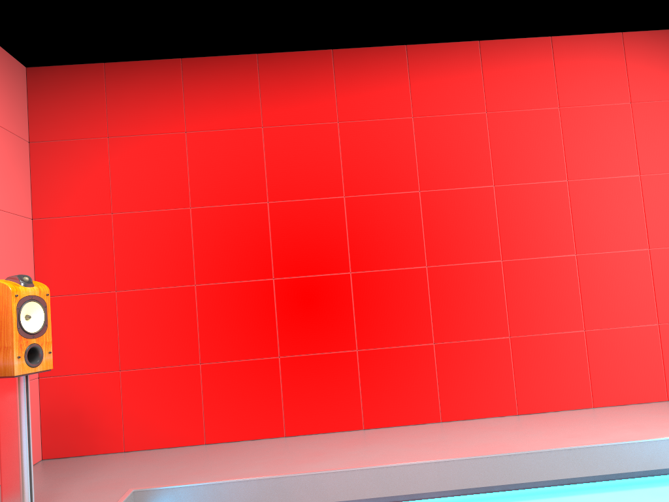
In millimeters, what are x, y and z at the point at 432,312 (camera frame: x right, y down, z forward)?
(638, 401, 3759)

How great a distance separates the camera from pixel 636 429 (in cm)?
317

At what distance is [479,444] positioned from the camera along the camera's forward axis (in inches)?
123

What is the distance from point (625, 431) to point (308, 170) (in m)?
2.40

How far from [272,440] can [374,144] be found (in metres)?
2.01

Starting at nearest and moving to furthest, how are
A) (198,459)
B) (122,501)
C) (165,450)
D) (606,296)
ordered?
(122,501), (198,459), (165,450), (606,296)

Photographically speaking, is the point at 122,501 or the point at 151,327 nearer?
the point at 122,501

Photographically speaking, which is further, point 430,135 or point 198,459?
point 430,135

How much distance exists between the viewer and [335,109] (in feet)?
12.6

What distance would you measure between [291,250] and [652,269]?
240cm

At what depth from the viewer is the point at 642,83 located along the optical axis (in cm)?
395

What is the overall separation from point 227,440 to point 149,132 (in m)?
2.04

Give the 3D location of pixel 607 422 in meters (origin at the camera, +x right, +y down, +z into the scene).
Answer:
(1.58, 1.00, 3.37)

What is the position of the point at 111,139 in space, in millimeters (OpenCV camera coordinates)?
(-1445, -722, 3753)

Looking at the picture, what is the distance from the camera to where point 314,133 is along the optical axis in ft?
12.5

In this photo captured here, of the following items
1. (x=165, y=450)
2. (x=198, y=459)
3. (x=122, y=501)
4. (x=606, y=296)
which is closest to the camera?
(x=122, y=501)

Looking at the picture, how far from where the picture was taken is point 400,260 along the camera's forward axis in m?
3.78

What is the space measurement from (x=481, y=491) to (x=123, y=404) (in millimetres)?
2190

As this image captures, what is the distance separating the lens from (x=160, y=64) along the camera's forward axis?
12.5ft

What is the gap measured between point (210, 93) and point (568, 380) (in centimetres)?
300

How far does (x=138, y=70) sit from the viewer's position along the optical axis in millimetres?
3799

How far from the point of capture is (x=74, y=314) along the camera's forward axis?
365cm

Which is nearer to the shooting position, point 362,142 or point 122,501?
point 122,501
